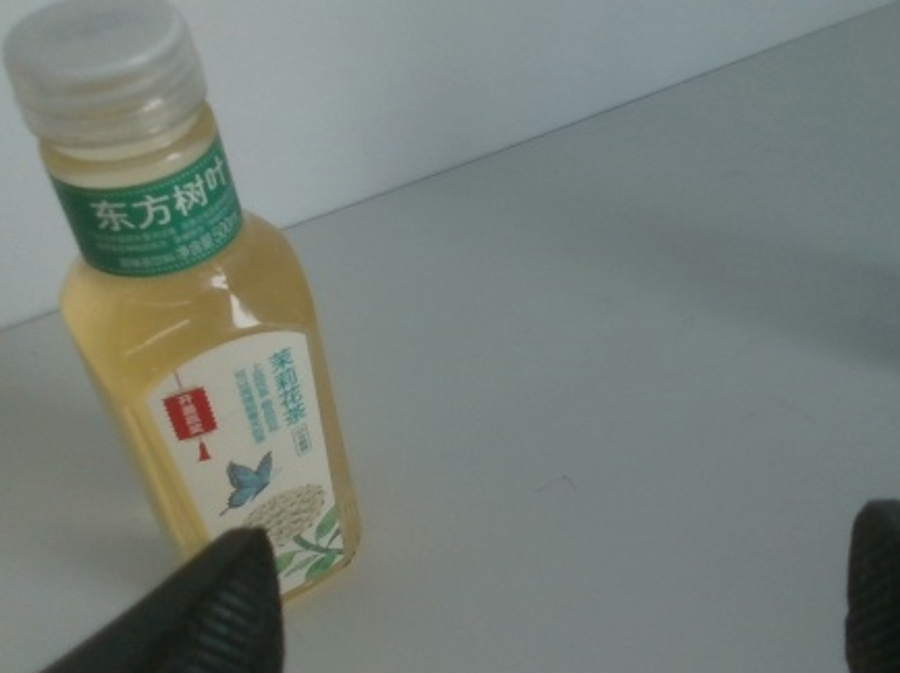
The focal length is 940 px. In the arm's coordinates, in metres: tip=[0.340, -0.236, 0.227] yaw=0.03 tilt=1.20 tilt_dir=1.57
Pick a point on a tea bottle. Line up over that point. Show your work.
Tea bottle: pixel (208, 325)
Spot straight below the gripper: below the image
Gap right in the image ≈ -0.086 m
Gap up in the image ≈ 0.121 m
Image right, in the arm's axes = (cos(yaw), sin(yaw)) = (cos(0.03), sin(0.03)) = (1.000, 0.030)
Image up, in the arm's axes = (-sin(yaw), cos(yaw)) = (-0.030, 1.000)
Move = gap right × image right + gap up × image up = -0.086 × (1.000, 0.030) + 0.121 × (-0.030, 1.000) = (-0.090, 0.118) m
Goal = tip + move = (0.340, -0.236) + (-0.090, 0.118) = (0.250, -0.118) m
Length of the move = √((-0.090)² + 0.118²) = 0.148 m
Lined up before the move (within 0.02 m)? 0.148 ≥ 0.02, so no
